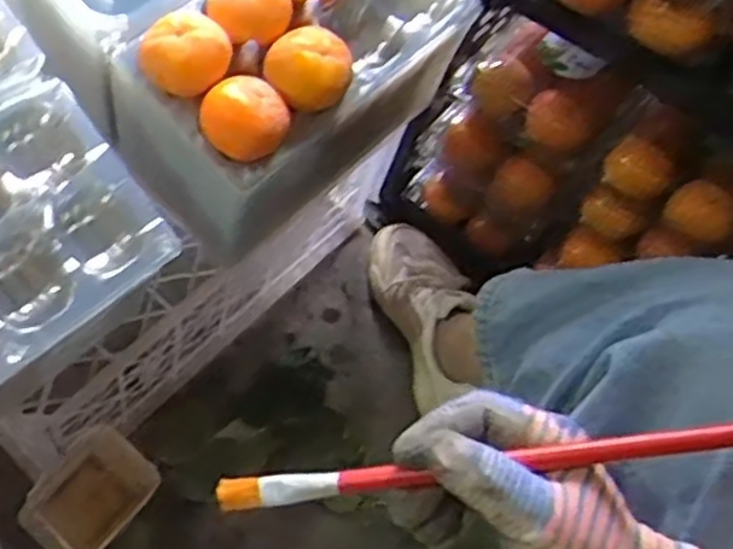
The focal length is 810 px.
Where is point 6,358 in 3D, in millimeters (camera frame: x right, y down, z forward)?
(-204, 49, 439)

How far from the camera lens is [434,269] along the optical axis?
2.760 ft

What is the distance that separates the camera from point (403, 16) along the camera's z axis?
0.627 metres

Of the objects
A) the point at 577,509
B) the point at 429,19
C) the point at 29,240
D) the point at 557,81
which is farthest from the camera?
the point at 557,81

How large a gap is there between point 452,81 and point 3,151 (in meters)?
0.457

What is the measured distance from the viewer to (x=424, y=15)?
0.636 meters

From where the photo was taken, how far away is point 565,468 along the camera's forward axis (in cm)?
37.4

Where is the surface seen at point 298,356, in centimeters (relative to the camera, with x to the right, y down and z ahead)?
(-7.1, 8.3, 83.3)

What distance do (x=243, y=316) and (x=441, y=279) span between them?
19.9 centimetres

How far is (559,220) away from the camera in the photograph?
0.814m

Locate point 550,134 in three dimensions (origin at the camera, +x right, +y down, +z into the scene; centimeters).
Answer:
(16.2, -12.8, 76.5)

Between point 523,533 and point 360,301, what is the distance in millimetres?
542

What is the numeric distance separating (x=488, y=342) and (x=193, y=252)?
256 millimetres

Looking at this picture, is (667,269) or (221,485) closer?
(221,485)

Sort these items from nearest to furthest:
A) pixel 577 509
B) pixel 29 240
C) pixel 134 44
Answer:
pixel 577 509
pixel 29 240
pixel 134 44

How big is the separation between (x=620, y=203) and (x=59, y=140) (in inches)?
19.65

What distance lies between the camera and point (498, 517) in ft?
1.185

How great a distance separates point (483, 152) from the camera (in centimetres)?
79.7

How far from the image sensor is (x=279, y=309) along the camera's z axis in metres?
0.845

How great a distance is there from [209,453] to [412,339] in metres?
0.230

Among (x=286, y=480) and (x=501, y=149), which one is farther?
(x=501, y=149)

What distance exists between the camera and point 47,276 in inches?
18.94

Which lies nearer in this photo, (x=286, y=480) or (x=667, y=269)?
(x=286, y=480)
